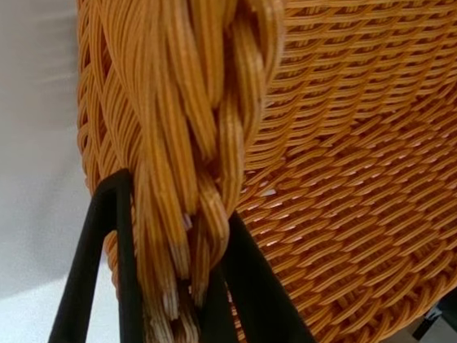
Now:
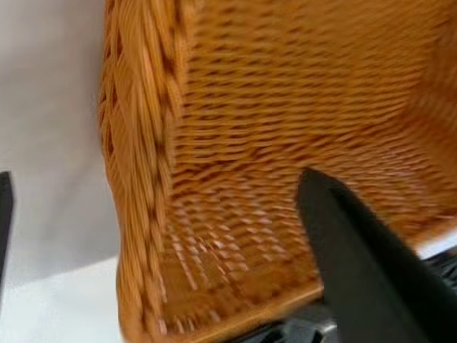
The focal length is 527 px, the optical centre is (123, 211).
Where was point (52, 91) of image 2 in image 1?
[9, 72]
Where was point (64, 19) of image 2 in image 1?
out of view
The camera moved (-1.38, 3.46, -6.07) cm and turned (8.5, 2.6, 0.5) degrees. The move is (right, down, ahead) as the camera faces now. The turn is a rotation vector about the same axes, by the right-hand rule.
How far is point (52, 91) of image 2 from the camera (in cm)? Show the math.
In image 1: (9, 72)
Lens distortion: small
Without the rotation = (9, 72) rotated by (-8.5, -2.6, -0.5) degrees = (-14, 153)
Shift in x = -14 - 52 = -66 px
Pixels from centre = -14 - 123 = -137 px
Depth = (focal length * move right - pixels from centre * move ahead) / shift = (527 * (-1.38) - (-137) * (-6.07)) / (-66) = (-727.26 - 831.59) / (-66) = -1558.85 / (-66) = 23.6 cm
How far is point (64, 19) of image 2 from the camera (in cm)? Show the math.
In image 1: out of view, so can't triangulate
Depth ~ 22.1 cm
